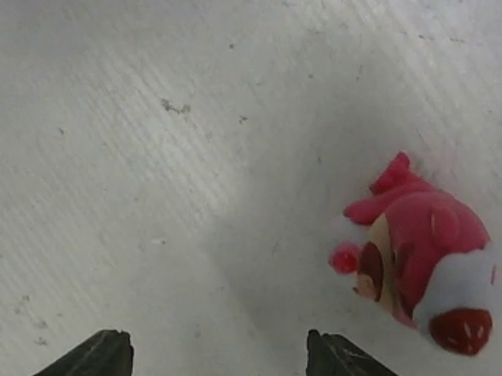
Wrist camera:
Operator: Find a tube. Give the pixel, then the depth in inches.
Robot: Not in the image.
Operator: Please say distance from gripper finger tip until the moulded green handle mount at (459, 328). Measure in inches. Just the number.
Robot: Not found.
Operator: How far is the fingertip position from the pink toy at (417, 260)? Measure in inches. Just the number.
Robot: 2.1
